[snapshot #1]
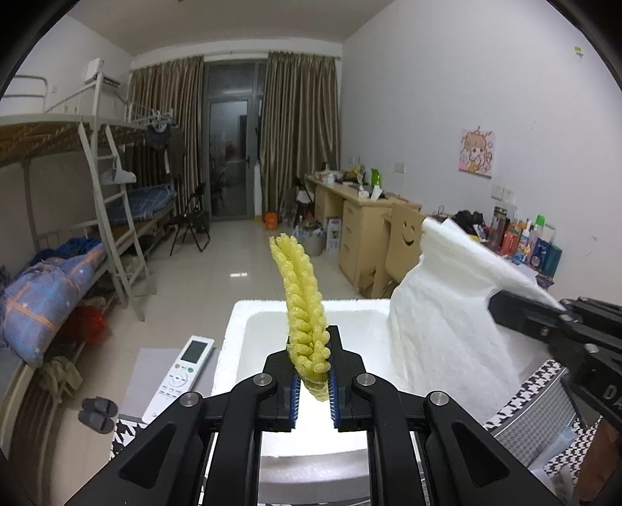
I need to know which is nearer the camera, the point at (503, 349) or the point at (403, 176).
the point at (503, 349)
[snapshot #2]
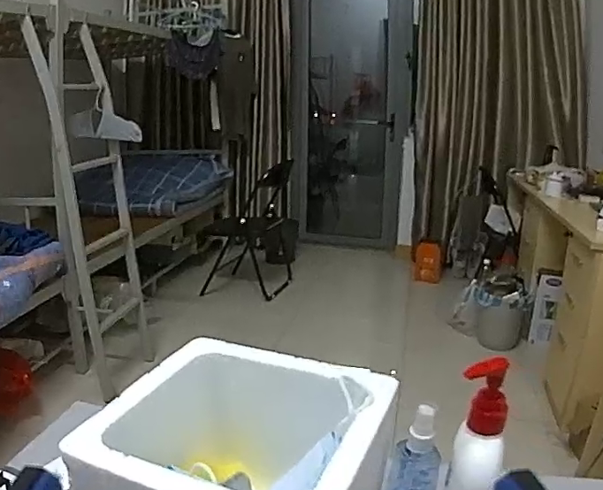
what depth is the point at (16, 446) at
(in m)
1.59 metres
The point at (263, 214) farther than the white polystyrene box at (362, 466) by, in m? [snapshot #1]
3.40 metres
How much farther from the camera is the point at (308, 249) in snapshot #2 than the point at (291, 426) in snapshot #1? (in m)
3.96 metres
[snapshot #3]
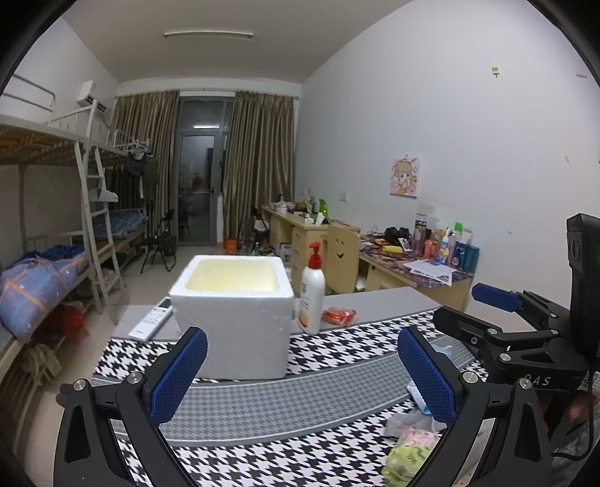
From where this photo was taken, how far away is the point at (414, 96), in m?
1.30 metres
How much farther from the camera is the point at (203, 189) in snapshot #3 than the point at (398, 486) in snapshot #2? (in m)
3.11 metres
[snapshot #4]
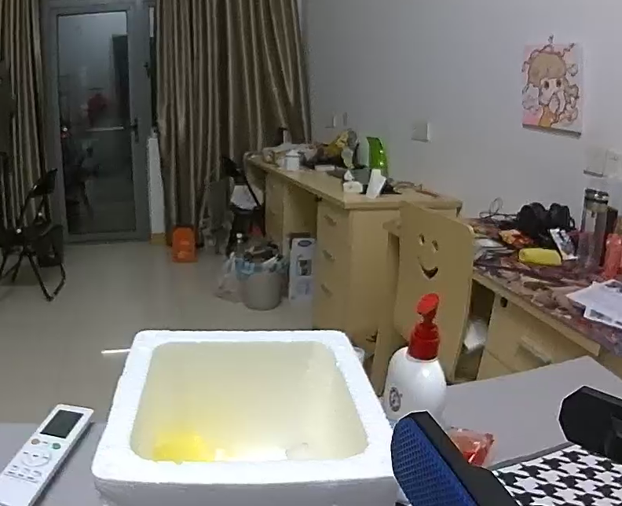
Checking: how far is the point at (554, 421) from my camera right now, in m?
0.55 metres
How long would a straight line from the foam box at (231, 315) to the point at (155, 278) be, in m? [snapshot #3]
2.63 metres
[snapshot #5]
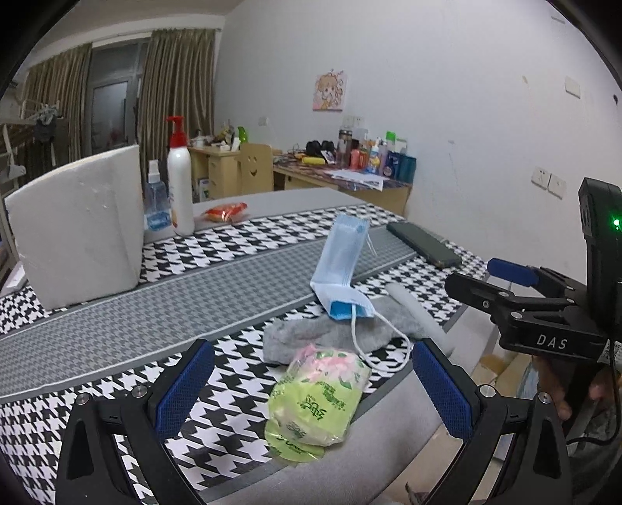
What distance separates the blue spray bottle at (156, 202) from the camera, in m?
0.35 metres
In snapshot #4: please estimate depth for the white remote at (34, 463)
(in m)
0.38 metres
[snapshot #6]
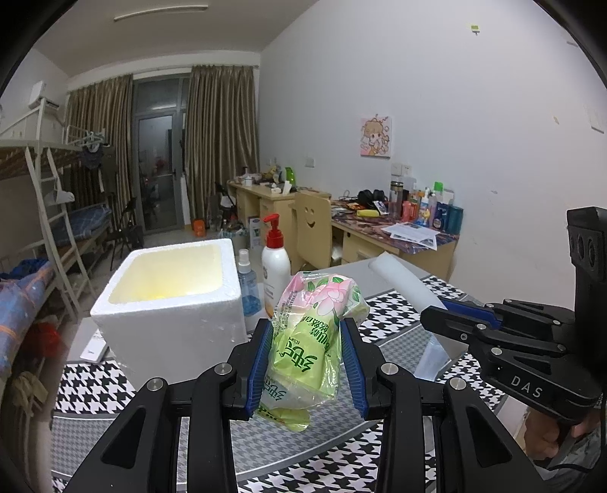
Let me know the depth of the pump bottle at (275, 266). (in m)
0.36 metres
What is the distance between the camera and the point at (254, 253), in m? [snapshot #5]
0.33 metres
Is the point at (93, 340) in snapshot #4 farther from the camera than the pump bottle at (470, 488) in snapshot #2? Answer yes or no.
yes
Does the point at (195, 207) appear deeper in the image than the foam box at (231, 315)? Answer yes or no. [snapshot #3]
yes
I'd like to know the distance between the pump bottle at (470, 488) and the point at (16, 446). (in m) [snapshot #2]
1.75 metres
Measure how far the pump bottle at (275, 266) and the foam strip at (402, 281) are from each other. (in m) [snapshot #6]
0.23 metres
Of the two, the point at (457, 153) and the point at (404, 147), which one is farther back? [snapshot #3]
the point at (404, 147)
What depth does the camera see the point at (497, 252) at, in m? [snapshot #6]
0.89 metres
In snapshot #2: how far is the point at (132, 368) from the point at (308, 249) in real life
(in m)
2.05 metres
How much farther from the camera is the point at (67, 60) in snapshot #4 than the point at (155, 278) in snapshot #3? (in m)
0.94 metres
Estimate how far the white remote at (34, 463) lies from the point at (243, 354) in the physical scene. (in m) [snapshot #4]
0.24 metres
